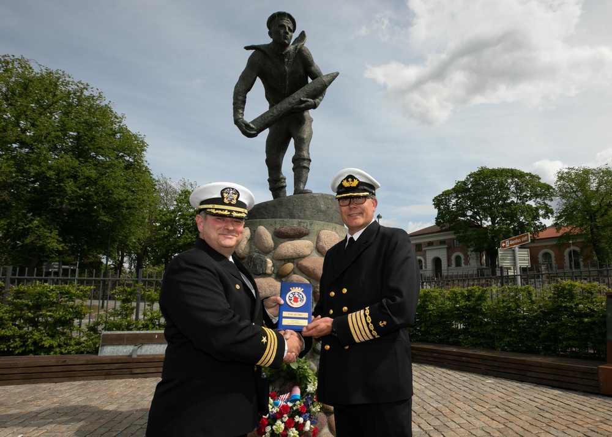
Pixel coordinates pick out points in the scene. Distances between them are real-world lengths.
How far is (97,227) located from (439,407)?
2609 cm

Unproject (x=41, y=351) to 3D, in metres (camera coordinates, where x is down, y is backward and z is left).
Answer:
(2.55, -7.64, 5.07)

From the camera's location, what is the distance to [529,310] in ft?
25.0

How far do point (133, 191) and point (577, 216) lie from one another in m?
40.9

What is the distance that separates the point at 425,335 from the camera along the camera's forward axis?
9.43m

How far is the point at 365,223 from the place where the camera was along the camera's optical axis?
265cm

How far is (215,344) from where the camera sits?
199cm

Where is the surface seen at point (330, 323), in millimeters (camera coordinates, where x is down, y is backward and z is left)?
(627, -2383, -148)

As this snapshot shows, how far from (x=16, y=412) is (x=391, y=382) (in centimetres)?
538

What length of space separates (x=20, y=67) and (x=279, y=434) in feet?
92.8

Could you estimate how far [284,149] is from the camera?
527 cm

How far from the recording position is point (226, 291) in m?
2.29

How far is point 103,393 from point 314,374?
13.4 ft

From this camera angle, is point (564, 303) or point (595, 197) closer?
point (564, 303)

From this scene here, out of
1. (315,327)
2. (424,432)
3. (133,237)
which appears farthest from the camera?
(133,237)

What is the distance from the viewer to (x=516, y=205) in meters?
41.1

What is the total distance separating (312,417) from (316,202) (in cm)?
217

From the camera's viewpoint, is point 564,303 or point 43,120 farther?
point 43,120

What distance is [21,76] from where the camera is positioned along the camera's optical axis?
23.1 metres

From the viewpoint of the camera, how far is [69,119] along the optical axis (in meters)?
24.4

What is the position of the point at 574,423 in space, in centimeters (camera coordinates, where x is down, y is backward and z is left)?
(242, -470, -317)

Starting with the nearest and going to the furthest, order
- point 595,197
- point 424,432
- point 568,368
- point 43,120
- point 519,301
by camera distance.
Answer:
point 424,432 < point 568,368 < point 519,301 < point 43,120 < point 595,197

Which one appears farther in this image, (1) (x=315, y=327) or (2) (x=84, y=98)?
(2) (x=84, y=98)
